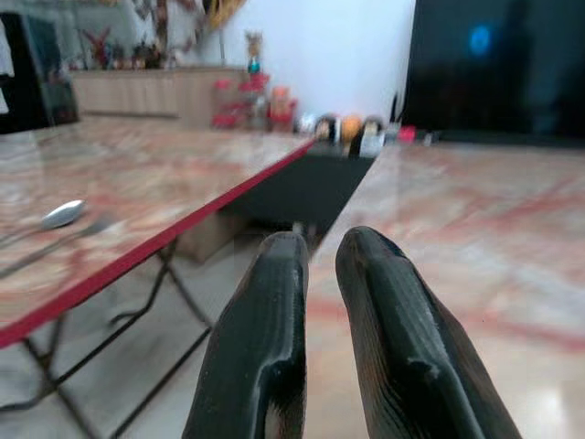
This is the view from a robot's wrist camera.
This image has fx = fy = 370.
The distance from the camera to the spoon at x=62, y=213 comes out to 54.4 cm.
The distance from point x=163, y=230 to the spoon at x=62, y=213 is 16.3 cm.
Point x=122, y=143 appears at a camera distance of 123.1 cm.
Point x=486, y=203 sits 56.9 cm from the camera.
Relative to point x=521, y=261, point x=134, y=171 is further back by 45.8 cm.
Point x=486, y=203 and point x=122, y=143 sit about 111.6 cm from each other.
